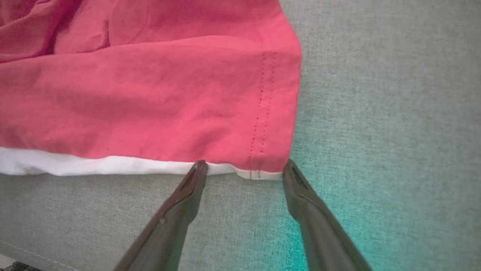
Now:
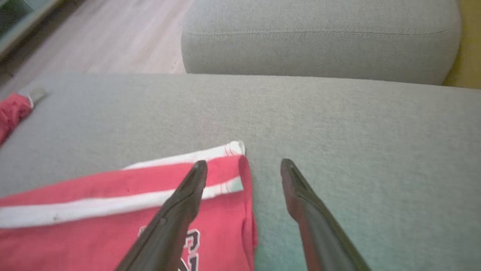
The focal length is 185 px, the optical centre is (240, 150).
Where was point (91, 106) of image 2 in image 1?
out of view
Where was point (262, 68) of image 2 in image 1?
out of view
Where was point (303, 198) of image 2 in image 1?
on the gripper
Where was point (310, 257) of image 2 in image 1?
on the gripper
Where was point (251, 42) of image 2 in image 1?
out of view
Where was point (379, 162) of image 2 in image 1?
out of view
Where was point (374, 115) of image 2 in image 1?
out of view
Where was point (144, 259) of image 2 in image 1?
on the gripper
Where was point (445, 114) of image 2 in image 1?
out of view
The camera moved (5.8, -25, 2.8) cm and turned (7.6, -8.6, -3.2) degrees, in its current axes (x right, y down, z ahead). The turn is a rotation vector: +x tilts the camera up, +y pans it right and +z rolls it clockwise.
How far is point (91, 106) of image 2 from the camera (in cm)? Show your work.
Match in image 1: out of view, so can't triangulate
Estimated depth ≈ 31.9 cm
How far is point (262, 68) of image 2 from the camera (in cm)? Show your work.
Match in image 1: out of view, so can't triangulate
Estimated depth ≈ 38.6 cm
